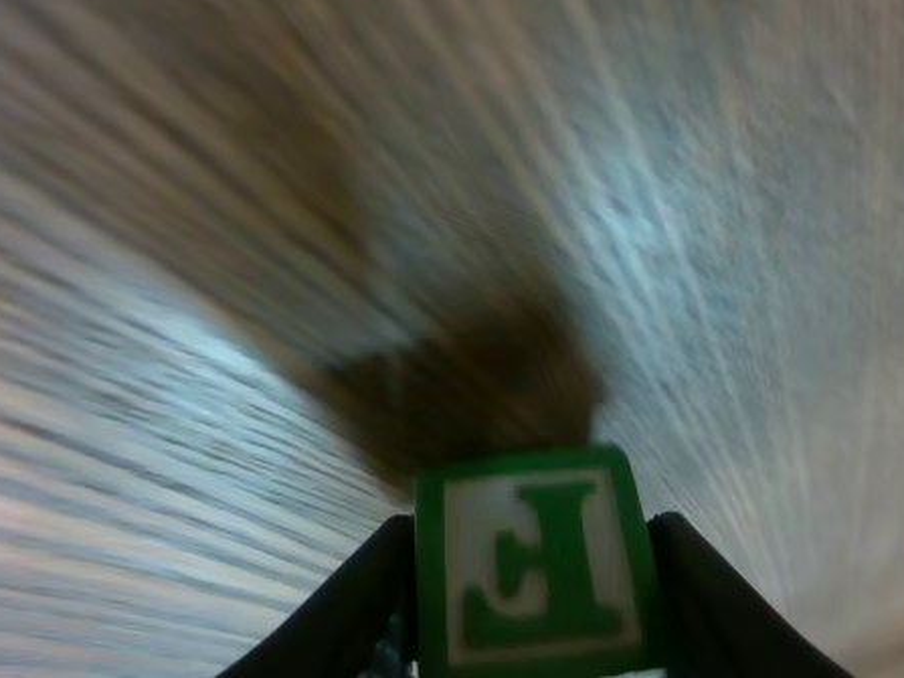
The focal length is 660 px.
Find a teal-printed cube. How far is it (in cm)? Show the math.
Position in the image: (534, 563)
Opposite edges: (417, 566), (651, 561)
Size in the image = √((651 − 417)² + (566 − 561)²) = 234 px
Physical size ≈ 2.9 cm
Depth = focal length × physical size / size in the image = 660 × 2.9 / 234 = 8.2 cm
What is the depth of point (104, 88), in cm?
4.1
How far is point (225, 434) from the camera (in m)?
0.07
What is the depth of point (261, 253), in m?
0.05
